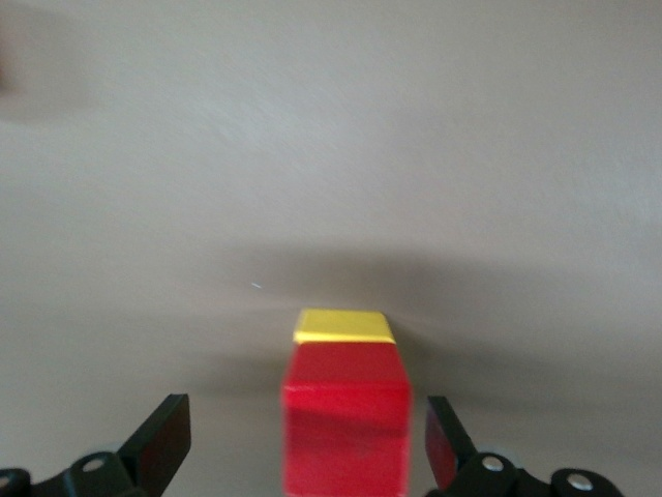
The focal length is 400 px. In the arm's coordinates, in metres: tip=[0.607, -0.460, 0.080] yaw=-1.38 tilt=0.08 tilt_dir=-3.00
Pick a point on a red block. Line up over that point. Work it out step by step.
Red block: pixel (345, 390)
Where the gripper would land: (309, 404)
Offset right in the picture ~ 0.015 m
Offset up in the picture ~ 0.009 m
Picture right, in the arm's axes = (cos(yaw), sin(yaw)) = (cos(-1.38), sin(-1.38)) = (0.190, -0.982)
Picture up, in the arm's axes = (-sin(yaw), cos(yaw)) = (0.982, 0.190)
Move = offset right * picture right + offset up * picture up = 0.015 * (0.190, -0.982) + 0.009 * (0.982, 0.190) = (0.012, -0.013) m
Goal = tip + move = (0.607, -0.460) + (0.012, -0.013) = (0.619, -0.473) m
Distance to move = sqrt(0.012**2 + (-0.013)**2) = 0.018 m
Lined up to begin with (within 0.02 m)? 0.018 < 0.02, so yes
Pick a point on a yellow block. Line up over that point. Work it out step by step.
Yellow block: pixel (321, 325)
Where the gripper would land: (309, 404)
Offset right in the picture ~ 0.002 m
Offset up in the picture ~ 0.013 m
Picture right, in the arm's axes = (cos(yaw), sin(yaw)) = (cos(-1.38), sin(-1.38)) = (0.190, -0.982)
Picture up, in the arm's axes = (-sin(yaw), cos(yaw)) = (0.982, 0.190)
Move = offset right * picture right + offset up * picture up = 0.002 * (0.190, -0.982) + 0.013 * (0.982, 0.190) = (0.013, 0.001) m
Goal = tip + move = (0.607, -0.460) + (0.013, 0.001) = (0.620, -0.459) m
Distance to move = sqrt(0.013**2 + 0.001**2) = 0.013 m
Lined up to begin with (within 0.02 m)? 0.013 < 0.02, so yes
